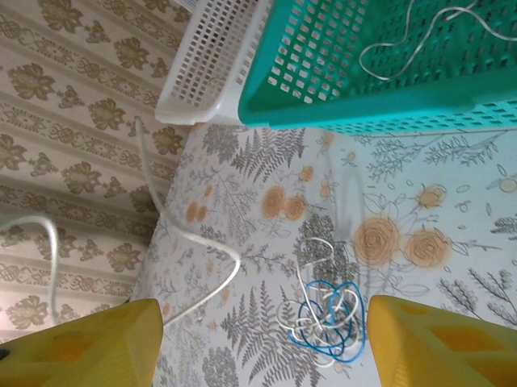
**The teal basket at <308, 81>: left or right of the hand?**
Right

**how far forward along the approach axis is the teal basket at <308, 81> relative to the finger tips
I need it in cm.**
25.4 cm

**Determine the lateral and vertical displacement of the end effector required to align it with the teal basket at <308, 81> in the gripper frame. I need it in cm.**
Right: 4.7 cm, then up: 4.1 cm

